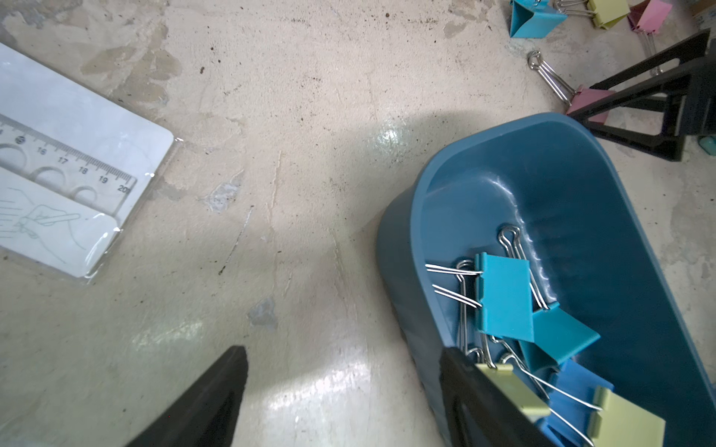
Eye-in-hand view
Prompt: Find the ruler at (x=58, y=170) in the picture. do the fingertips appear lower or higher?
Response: lower

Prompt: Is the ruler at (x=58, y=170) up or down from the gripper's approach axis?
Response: up

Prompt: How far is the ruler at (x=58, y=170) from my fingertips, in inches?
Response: 6 inches

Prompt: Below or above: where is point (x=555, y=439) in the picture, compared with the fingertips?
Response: below

